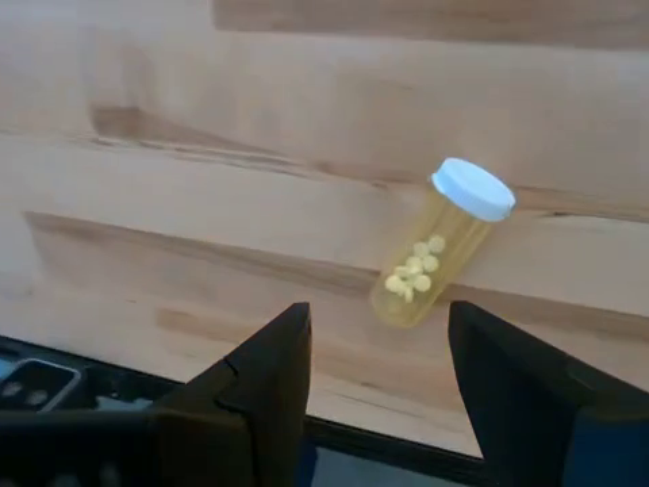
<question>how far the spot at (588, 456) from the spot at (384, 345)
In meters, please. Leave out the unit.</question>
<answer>0.147</answer>
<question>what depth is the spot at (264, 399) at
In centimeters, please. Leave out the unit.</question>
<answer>6.4</answer>
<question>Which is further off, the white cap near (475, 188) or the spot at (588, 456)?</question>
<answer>white cap near (475, 188)</answer>
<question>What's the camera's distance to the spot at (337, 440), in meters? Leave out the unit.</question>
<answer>0.233</answer>
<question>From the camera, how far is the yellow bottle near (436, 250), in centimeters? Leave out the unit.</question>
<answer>16.8</answer>
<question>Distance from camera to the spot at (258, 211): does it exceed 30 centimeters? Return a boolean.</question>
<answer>False</answer>
